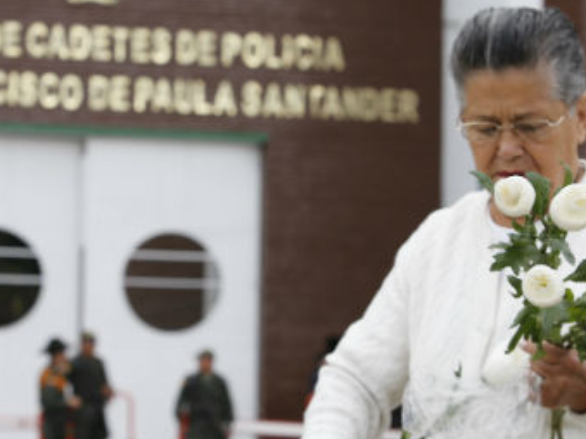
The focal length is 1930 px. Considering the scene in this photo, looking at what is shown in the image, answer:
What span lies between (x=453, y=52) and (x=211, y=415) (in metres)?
16.0

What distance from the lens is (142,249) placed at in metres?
23.3

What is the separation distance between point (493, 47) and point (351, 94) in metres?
20.2

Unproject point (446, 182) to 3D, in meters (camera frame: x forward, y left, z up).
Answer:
(24.31, -1.93, 0.47)

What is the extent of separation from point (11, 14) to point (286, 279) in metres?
4.61

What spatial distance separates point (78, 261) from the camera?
76.0 ft

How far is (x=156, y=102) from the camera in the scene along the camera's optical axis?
2350cm

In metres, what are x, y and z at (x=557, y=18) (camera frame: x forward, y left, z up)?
(3.64, -0.50, 0.38)

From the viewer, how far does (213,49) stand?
2357cm

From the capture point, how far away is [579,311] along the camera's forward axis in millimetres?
3027

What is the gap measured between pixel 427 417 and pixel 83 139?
20.2 metres

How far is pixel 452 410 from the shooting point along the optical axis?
346 cm

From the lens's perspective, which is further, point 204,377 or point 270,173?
point 270,173

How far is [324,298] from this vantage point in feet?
77.4

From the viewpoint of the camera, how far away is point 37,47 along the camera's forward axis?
23.2 metres

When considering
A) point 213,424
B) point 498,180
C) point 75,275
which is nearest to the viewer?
point 498,180

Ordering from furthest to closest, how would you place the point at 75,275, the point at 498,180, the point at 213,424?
the point at 75,275, the point at 213,424, the point at 498,180

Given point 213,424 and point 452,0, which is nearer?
point 213,424

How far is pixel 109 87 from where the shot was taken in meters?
23.4

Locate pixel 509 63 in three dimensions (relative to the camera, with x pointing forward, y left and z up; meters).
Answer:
(3.61, -0.40, 0.29)

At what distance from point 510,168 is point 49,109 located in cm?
1993

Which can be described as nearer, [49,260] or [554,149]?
[554,149]

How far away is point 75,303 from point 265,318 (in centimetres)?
230
